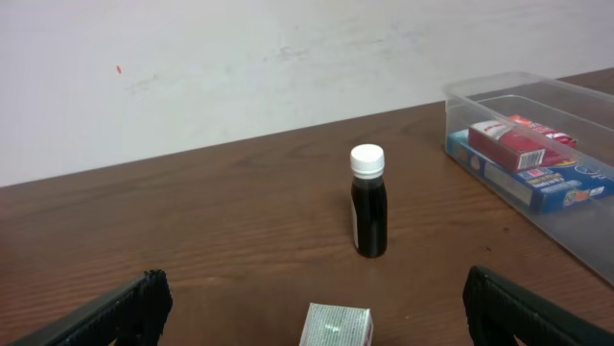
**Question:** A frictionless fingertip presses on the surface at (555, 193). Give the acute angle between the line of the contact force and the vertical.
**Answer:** 88 deg

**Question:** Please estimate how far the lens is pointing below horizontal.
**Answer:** 32 deg

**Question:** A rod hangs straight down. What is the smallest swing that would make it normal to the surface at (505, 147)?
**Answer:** 79 deg

